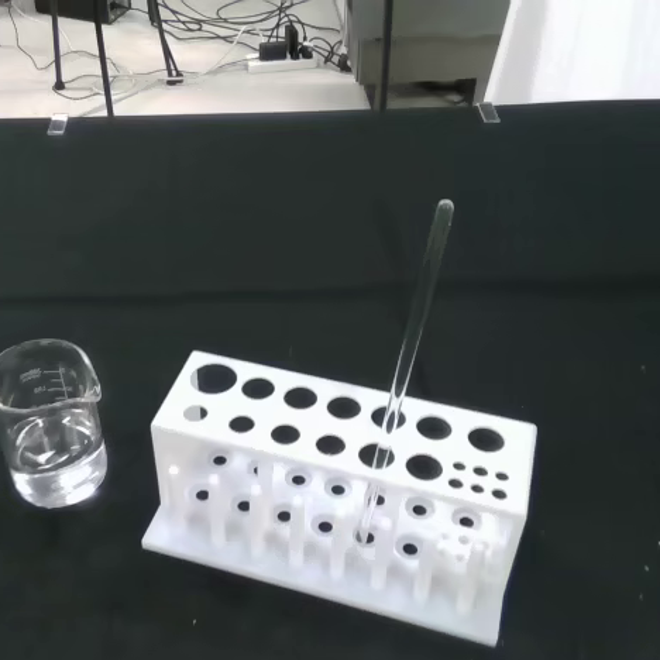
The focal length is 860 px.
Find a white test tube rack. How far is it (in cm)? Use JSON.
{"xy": [265, 454], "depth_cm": 51.2}
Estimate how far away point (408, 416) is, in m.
0.531
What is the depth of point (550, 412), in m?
0.657
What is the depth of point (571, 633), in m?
0.523
